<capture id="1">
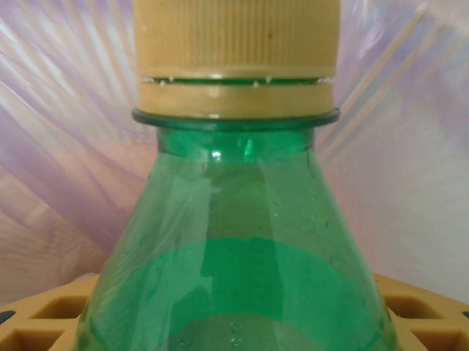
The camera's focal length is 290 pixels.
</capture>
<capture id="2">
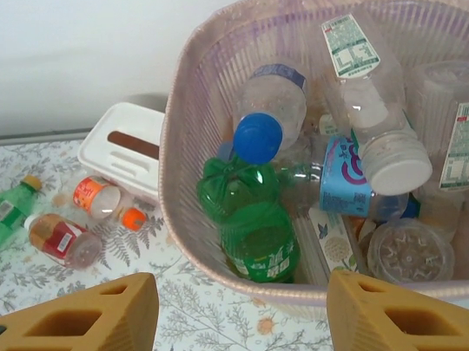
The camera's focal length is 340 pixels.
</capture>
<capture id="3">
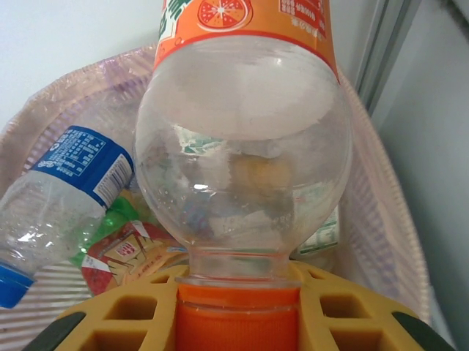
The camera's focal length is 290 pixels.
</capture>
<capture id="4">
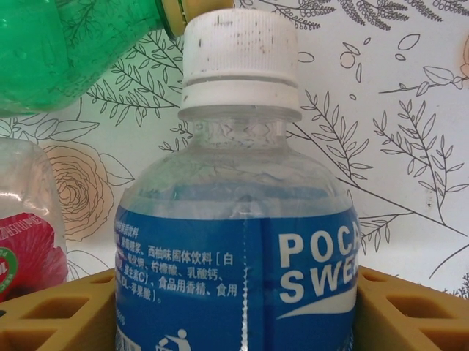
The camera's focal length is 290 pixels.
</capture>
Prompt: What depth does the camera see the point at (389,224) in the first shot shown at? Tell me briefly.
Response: About 32.1 centimeters from the camera.

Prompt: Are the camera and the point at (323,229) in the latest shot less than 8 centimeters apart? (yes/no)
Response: Yes

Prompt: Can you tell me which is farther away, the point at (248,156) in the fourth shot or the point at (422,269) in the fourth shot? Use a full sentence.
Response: It would be the point at (422,269) in the fourth shot.

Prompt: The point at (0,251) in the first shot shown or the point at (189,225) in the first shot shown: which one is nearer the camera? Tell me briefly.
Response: The point at (189,225) in the first shot shown.

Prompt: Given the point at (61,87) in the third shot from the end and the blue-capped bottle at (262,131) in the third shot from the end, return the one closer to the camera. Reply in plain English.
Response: Closer: the blue-capped bottle at (262,131) in the third shot from the end

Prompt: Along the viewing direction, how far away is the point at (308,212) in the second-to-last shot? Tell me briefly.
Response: It's about 8.4 centimeters away.

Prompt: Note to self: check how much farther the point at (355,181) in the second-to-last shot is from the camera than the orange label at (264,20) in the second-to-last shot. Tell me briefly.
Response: By about 8.8 centimeters.

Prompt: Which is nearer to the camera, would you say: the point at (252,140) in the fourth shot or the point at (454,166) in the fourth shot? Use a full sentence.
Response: The point at (252,140) in the fourth shot is closer to the camera.

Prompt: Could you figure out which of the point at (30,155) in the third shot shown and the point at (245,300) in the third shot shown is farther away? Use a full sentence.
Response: The point at (30,155) in the third shot shown is the more distant one.

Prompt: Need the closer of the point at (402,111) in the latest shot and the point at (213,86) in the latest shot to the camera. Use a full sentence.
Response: The nearer one is the point at (213,86) in the latest shot.

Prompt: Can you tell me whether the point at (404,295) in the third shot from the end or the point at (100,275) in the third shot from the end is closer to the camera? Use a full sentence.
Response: The point at (404,295) in the third shot from the end is closer to the camera.

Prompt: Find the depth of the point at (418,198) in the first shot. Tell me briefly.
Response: Its depth is about 30.1 centimeters.

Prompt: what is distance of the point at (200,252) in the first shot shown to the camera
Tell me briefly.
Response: I'd say 6.0 centimeters.

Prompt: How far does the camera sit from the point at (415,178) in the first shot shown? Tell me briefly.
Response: Estimated at 30.3 centimeters.

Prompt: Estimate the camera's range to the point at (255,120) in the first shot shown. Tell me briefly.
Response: It's roughly 6.6 centimeters from the lens.

